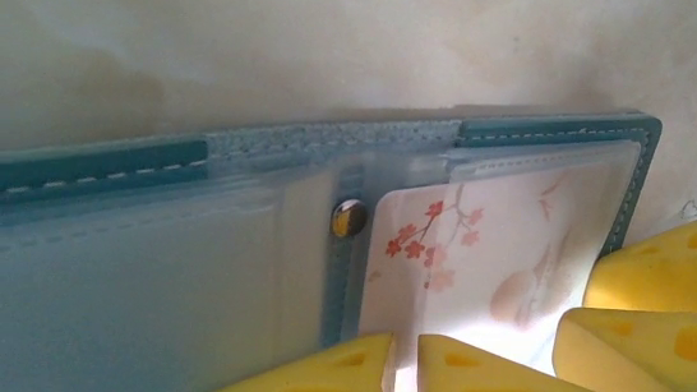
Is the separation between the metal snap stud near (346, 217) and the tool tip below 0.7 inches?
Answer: no
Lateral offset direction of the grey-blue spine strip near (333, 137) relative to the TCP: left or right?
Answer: Confirmed: left.
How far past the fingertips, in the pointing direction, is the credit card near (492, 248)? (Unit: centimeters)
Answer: It's 1.2 centimeters.
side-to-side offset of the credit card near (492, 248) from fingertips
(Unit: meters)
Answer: Something like 0.017 meters right.
